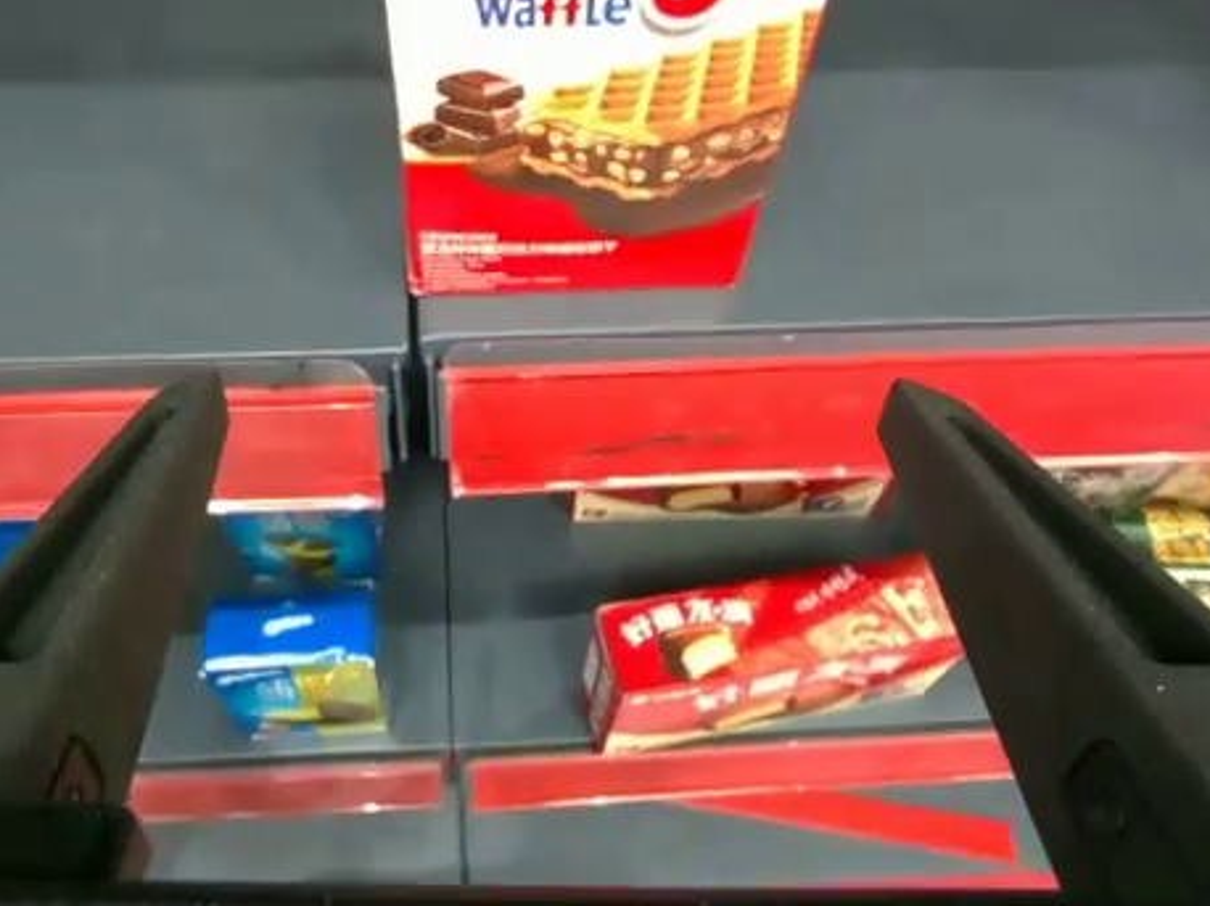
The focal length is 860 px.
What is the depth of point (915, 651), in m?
0.483
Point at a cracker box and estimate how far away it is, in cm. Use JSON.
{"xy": [603, 69], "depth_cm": 18.9}
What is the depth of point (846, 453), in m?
0.248
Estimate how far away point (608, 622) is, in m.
0.479
